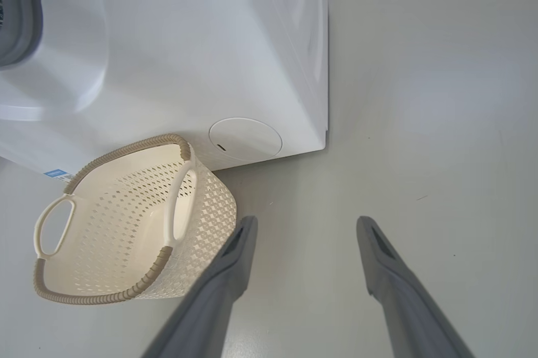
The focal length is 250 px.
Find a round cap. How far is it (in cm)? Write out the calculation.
Pixel: (245, 140)
Opposite edges: (210, 128), (279, 149)
Span in the image = √((279 - 210)² + (149 - 128)²) = 72 px
Real span ≈ 10.4 cm
Distance = focal length · real span / span in the image = 250 · 10.4 / 72 = 36.1 cm
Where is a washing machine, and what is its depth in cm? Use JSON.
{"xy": [176, 76], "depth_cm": 26.4}
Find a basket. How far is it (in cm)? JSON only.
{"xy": [126, 148], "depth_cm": 38.5}
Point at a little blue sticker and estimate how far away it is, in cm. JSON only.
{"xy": [55, 173], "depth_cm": 48.2}
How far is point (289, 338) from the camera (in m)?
0.31
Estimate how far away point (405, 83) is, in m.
0.40
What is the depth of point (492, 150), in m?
0.31
